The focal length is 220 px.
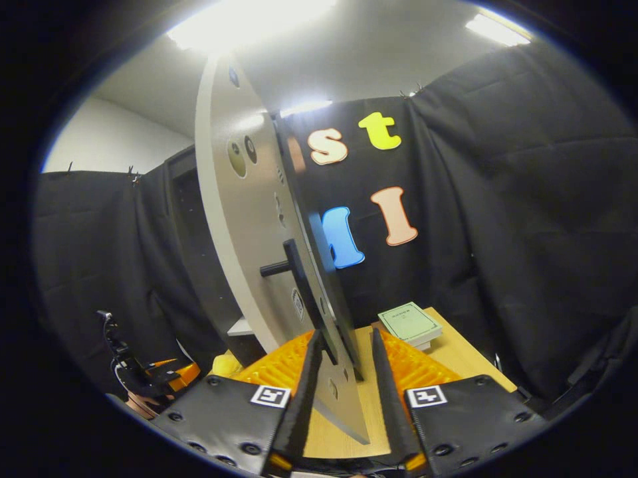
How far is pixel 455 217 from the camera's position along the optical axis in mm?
852

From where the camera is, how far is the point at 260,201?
224 millimetres

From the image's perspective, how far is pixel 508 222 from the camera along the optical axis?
59.2 centimetres

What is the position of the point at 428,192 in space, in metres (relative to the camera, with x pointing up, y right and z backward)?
(0.264, 0.523, -0.912)

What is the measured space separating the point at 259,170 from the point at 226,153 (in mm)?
97

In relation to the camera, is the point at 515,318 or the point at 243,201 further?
the point at 515,318

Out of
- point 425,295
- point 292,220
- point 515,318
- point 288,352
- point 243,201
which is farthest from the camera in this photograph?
point 425,295

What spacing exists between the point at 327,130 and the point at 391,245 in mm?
749

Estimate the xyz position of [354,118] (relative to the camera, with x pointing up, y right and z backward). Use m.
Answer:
(0.743, 0.168, -0.970)

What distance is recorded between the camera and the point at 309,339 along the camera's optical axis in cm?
13.4

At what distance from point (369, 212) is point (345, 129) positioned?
0.517 m

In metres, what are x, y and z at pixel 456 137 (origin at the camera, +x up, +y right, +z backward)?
(0.554, 0.616, -0.732)

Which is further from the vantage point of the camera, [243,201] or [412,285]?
[412,285]

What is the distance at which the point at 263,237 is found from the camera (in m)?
0.206

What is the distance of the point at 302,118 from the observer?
38.71 inches

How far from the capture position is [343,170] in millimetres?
975

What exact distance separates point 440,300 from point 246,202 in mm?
1064

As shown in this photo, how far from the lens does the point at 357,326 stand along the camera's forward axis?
1009 mm

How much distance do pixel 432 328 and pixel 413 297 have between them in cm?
38.1

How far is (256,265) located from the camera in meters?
0.166

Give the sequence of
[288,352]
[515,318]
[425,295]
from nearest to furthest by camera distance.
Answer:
1. [288,352]
2. [515,318]
3. [425,295]

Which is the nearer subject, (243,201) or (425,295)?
(243,201)

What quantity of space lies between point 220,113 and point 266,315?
0.196 meters
